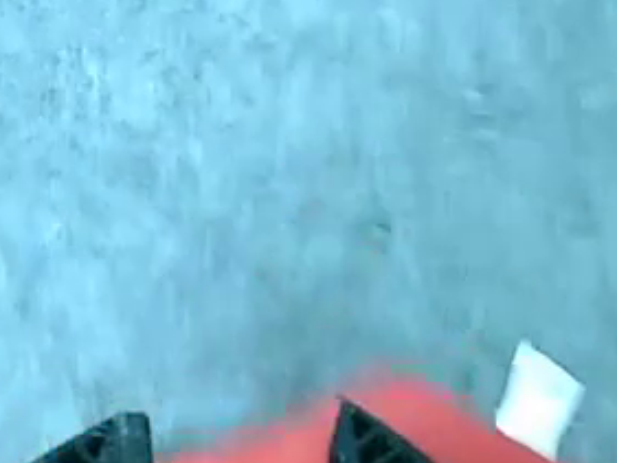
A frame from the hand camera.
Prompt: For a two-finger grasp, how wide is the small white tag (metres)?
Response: 0.013

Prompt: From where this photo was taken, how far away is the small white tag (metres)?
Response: 0.173

